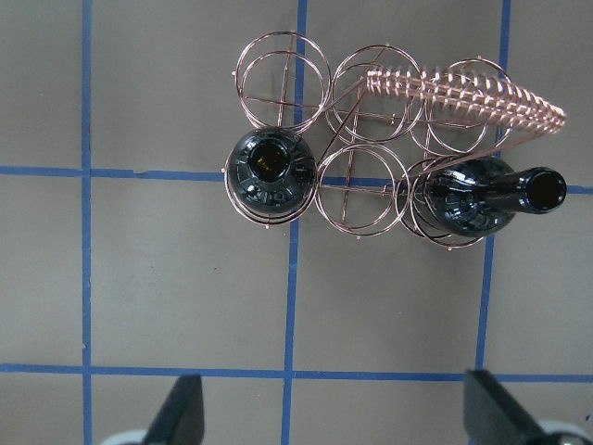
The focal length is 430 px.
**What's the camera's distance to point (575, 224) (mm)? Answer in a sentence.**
Point (575, 224) has a depth from the camera of 520 mm.

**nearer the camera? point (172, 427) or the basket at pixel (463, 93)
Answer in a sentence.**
Between point (172, 427) and the basket at pixel (463, 93), the lens is nearest to point (172, 427).

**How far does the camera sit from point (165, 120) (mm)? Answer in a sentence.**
The estimated depth of point (165, 120) from the camera is 493 mm.

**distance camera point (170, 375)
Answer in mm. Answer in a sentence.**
The depth of point (170, 375) is 523 mm.

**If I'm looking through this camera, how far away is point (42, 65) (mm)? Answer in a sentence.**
The camera is separated from point (42, 65) by 482 mm.

